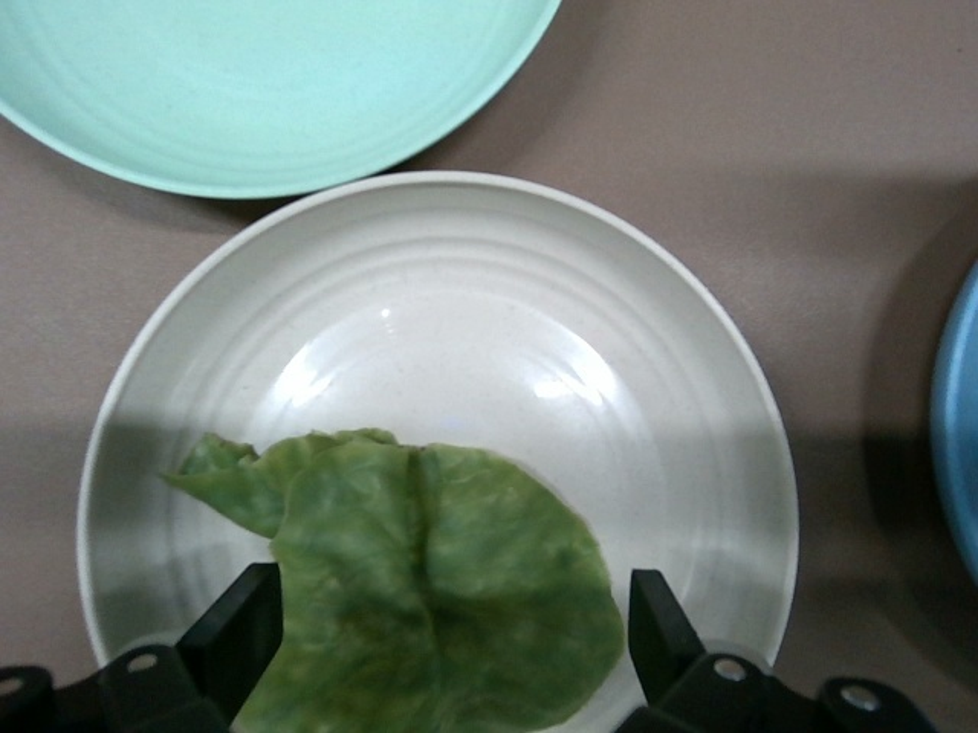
the blue plate at (x=955, y=374) left/right from fingers (cm; use signs: + is right): +15
the lettuce camera range (cm): 17
camera range to the blue plate at (x=955, y=374) (cm): 18
